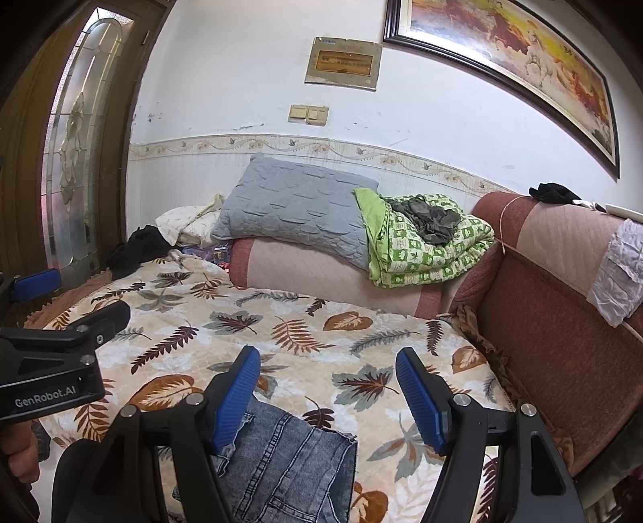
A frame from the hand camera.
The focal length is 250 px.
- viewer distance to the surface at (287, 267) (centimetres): 86.4
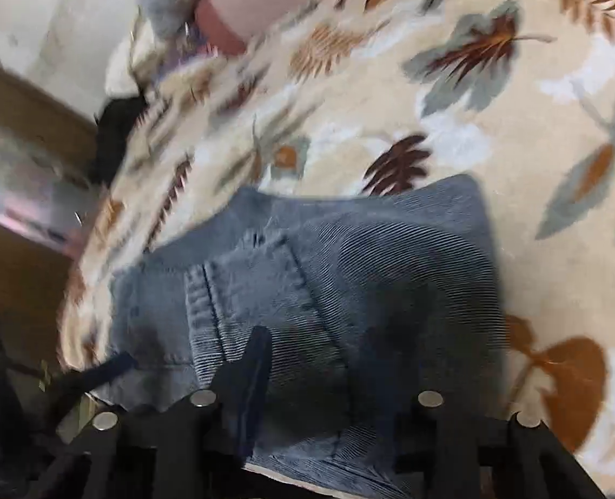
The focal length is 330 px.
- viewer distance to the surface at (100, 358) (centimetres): 45.9
